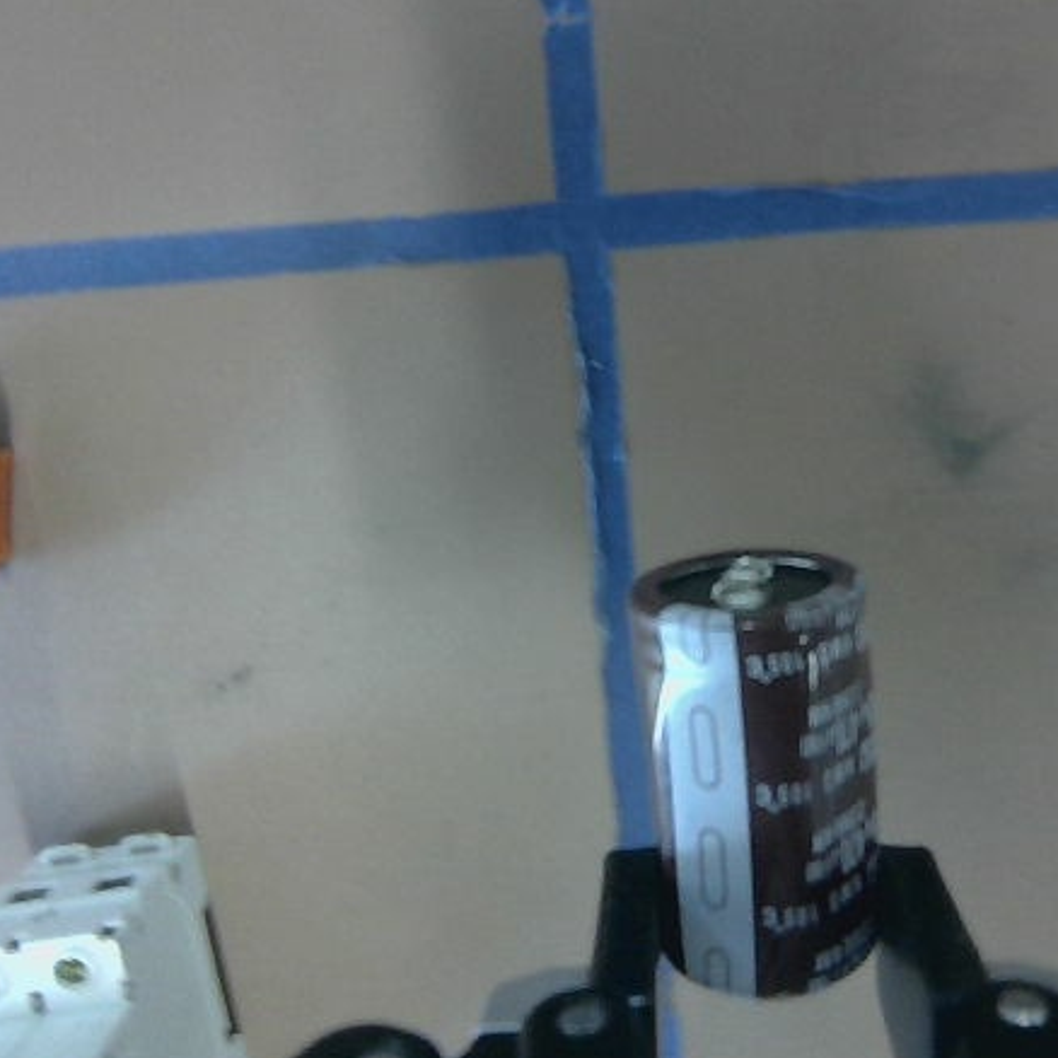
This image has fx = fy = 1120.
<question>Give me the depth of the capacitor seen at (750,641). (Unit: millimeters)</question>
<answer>130 millimeters</answer>
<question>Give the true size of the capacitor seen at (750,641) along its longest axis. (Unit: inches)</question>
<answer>2.2 inches</answer>
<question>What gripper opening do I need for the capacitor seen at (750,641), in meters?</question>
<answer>0.027 meters</answer>
